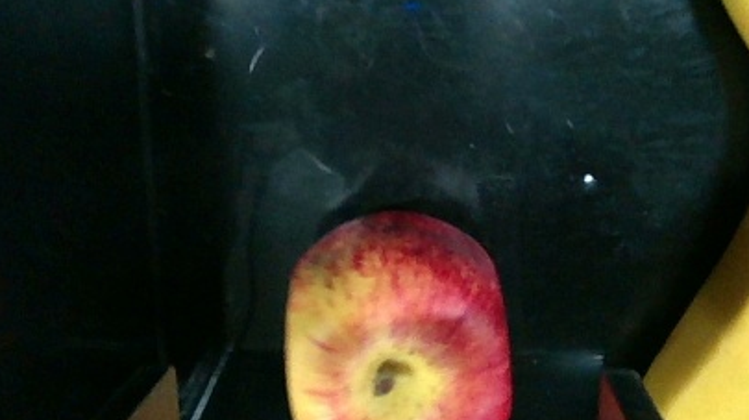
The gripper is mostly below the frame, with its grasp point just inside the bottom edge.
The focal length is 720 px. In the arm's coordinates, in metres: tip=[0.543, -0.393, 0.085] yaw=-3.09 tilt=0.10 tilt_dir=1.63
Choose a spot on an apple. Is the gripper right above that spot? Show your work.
Apple: at (400, 343)
Where the gripper would land: (393, 357)
Error right in the picture ≈ 0.002 m
Error up in the picture ≈ 0.004 m
Picture right, in the arm's axes = (cos(yaw), sin(yaw)) = (cos(-3.09), sin(-3.09)) = (-0.999, -0.052)
Picture up, in the arm's axes = (-sin(yaw), cos(yaw)) = (0.052, -0.999)
Move = error right × picture right + error up × picture up = 0.002 × (-0.999, -0.052) + 0.004 × (0.052, -0.999) = (-0.002, -0.004) m
New position = tip + move = (0.543, -0.393) + (-0.002, -0.004) = (0.541, -0.397) m
Length of the move = √((-0.002)² + (-0.004)²) = 0.004 m
Lined up (within 0.02 m)? 0.004 < 0.02, so yes
